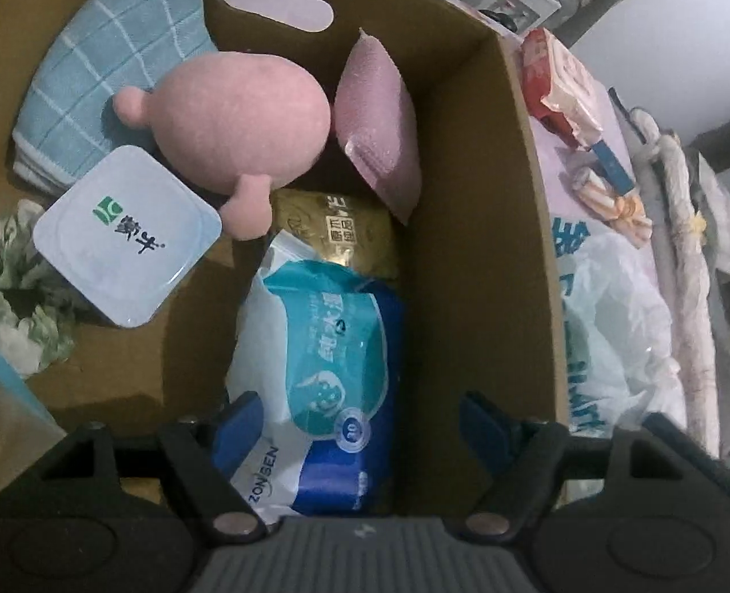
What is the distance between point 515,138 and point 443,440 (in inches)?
6.28

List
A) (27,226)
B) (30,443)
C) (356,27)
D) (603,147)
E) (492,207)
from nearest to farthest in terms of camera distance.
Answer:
(30,443)
(27,226)
(492,207)
(356,27)
(603,147)

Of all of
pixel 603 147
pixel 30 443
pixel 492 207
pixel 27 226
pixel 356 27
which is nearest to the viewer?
pixel 30 443

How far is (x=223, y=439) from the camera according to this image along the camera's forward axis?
0.11 metres

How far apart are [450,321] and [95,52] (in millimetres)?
245

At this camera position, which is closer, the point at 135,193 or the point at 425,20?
the point at 135,193

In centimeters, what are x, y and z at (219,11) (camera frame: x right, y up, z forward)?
(-9.5, 18.8, 22.4)

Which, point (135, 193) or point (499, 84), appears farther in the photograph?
point (499, 84)

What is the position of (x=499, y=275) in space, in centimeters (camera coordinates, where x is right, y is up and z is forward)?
(6.4, 1.0, 19.8)

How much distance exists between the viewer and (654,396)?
198 millimetres

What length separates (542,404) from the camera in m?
0.16

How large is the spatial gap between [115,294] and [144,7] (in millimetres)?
175

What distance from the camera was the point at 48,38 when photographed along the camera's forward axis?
0.15 meters

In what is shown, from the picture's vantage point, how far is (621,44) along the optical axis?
143.1 cm

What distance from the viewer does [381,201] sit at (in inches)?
10.18

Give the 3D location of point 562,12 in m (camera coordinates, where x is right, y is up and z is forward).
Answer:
(0.777, 1.117, 1.277)

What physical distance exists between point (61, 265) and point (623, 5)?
202.3cm

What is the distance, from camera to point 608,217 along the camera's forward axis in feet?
1.45

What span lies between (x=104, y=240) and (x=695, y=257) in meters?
0.67

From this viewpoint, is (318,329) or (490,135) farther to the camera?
(490,135)

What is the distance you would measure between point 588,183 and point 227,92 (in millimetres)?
403

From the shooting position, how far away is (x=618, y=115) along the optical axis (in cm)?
63.7

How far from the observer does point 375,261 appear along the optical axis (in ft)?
0.79
